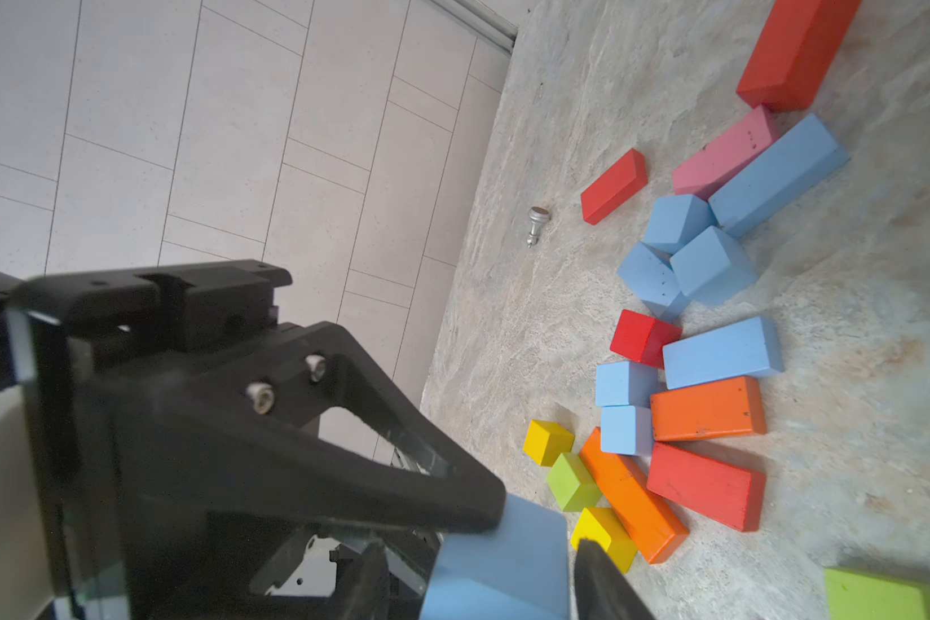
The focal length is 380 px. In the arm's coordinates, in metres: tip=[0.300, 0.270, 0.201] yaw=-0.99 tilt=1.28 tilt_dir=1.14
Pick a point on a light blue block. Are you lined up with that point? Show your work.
Light blue block: pixel (500, 590)
Where the gripper would land if lowered vertically: (483, 557)
Error right in the picture ≈ 0.013 m
Error up in the picture ≈ -0.006 m
Picture right, in the arm's axes = (cos(yaw), sin(yaw)) = (cos(-0.99), sin(-0.99)) = (0.549, -0.836)
Picture up, in the arm's axes = (-sin(yaw), cos(yaw)) = (0.836, 0.549)
Move = error right · picture right + error up · picture up = 0.013 · (0.549, -0.836) + (-0.006) · (0.836, 0.549) = (0.002, -0.014) m
Target = tip + move = (0.300, 0.270) + (0.002, -0.014) = (0.302, 0.256) m
Length of the move = √(0.002² + (-0.014)²) = 0.014 m
Lined up (within 0.02 m)? 0.014 < 0.02, so yes
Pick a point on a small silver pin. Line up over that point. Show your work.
Small silver pin: pixel (536, 221)
Where the gripper would land if lowered vertically: (483, 557)
Error right in the picture ≈ -0.166 m, after correcting for the viewing angle (in raw pixels, the point is right of the landing spot)
Error up in the picture ≈ 0.322 m
Picture right, in the arm's axes = (cos(yaw), sin(yaw)) = (cos(-0.99), sin(-0.99)) = (0.549, -0.836)
Picture up, in the arm's axes = (-sin(yaw), cos(yaw)) = (0.836, 0.549)
Move = error right · picture right + error up · picture up = -0.166 · (0.549, -0.836) + 0.322 · (0.836, 0.549) = (0.178, 0.316) m
Target = tip + move = (0.300, 0.270) + (0.178, 0.316) = (0.478, 0.586) m
Length of the move = √(0.178² + 0.316²) = 0.363 m
Lined up before moving (within 0.02 m)? 0.363 ≥ 0.02, so no
